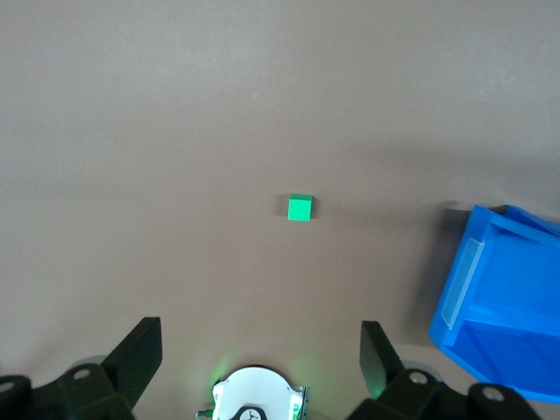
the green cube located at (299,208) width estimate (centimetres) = 3.6
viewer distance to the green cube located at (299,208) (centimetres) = 54.2
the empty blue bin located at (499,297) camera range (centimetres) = 58.2
